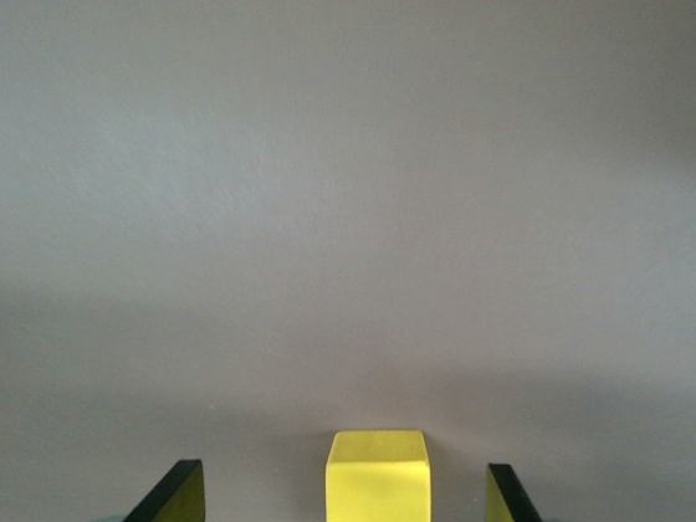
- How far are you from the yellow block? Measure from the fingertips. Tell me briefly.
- roughly 0.075 meters
